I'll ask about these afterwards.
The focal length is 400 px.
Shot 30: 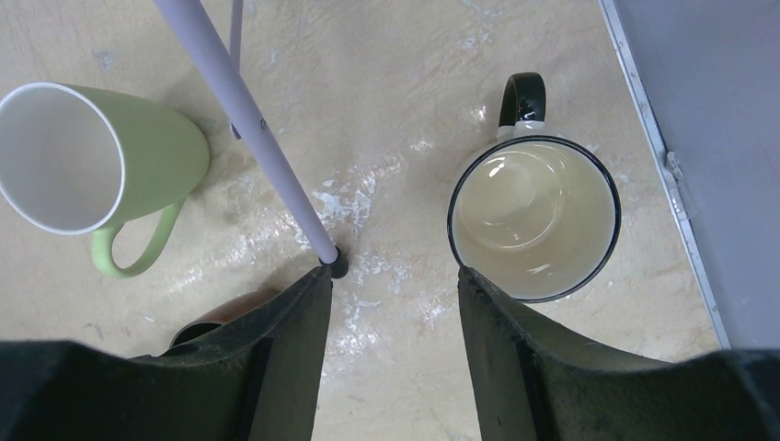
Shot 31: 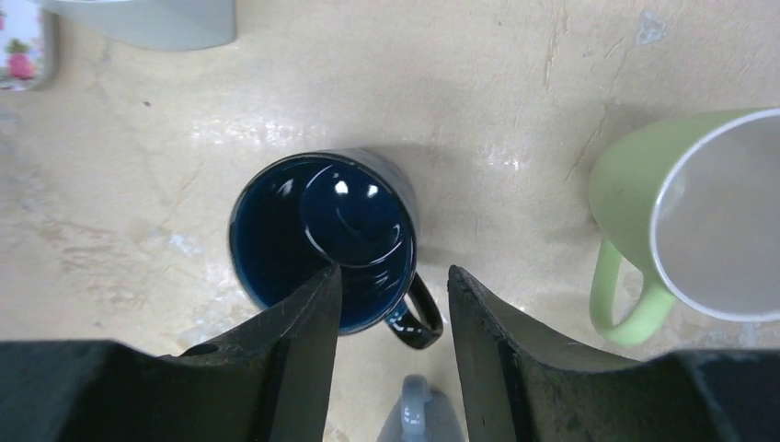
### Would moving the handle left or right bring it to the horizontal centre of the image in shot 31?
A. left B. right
A

